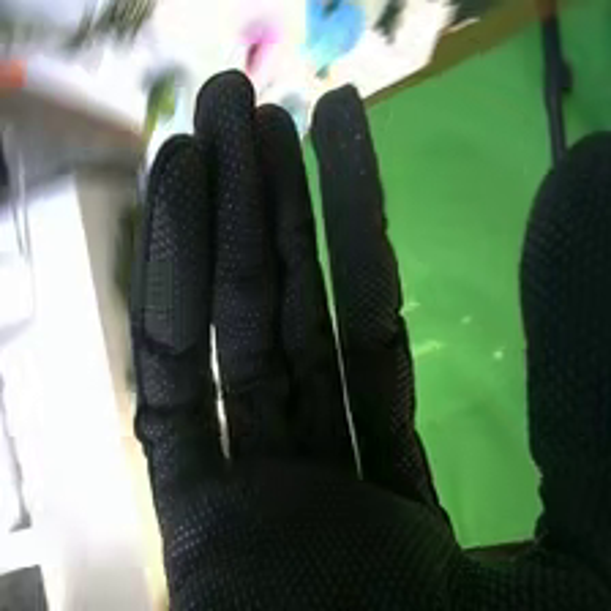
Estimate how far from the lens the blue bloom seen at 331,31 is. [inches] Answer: 8.4
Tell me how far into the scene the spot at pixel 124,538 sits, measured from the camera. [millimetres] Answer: 2856
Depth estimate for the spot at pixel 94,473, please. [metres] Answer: 2.829
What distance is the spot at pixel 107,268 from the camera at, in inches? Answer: 107.3
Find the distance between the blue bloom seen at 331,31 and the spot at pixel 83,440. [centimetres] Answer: 343.2
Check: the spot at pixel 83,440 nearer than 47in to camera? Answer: nope
